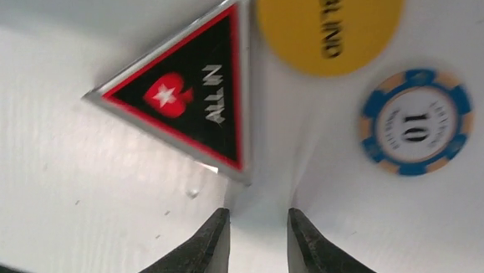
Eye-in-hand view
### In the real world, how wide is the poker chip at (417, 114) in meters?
Approximately 0.040 metres

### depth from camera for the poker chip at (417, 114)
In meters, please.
Approximately 0.131 metres

